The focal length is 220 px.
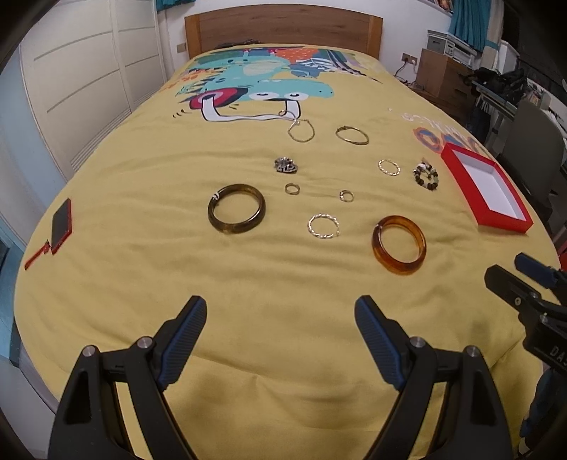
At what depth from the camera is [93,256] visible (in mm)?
238

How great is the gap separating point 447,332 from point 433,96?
198.2cm

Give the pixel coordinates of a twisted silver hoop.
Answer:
(323, 225)

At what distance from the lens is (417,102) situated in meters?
0.654

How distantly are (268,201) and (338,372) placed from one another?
0.219 meters

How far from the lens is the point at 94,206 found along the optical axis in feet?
0.998

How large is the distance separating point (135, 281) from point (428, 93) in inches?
84.51

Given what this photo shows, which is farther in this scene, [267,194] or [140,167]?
[140,167]

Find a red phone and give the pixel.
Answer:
(62, 225)

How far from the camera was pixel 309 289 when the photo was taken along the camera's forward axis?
0.218 meters

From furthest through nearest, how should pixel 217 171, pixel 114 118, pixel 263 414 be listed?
pixel 114 118 > pixel 217 171 > pixel 263 414

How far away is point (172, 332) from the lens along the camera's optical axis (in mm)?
77

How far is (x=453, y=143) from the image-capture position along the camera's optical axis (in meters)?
0.404

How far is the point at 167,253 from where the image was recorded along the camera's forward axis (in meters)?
0.242

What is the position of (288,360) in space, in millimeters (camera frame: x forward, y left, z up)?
(176, -8, -110)

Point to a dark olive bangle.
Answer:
[236,209]

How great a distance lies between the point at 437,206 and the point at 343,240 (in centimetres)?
18.0

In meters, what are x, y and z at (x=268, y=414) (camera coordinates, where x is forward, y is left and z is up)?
(0.144, 0.010, -0.152)

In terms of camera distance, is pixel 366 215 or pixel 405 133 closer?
pixel 366 215

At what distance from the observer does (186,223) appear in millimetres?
268
